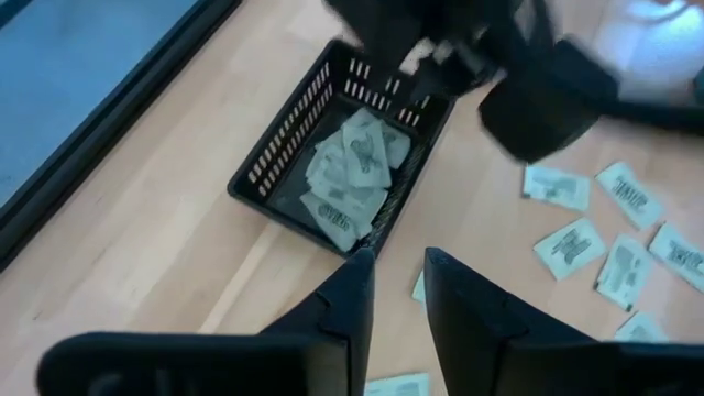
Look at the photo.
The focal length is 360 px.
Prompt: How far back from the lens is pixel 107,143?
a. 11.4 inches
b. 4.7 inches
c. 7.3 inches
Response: a.

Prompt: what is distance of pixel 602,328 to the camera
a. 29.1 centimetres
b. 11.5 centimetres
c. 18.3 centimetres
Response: a.

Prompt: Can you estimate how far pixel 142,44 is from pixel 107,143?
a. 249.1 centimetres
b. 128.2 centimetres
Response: b.

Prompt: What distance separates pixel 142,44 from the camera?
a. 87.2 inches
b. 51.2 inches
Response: b.

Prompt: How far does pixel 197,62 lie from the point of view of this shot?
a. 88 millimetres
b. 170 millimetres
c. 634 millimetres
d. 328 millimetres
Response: d.

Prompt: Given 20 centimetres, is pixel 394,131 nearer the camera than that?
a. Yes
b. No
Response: b.

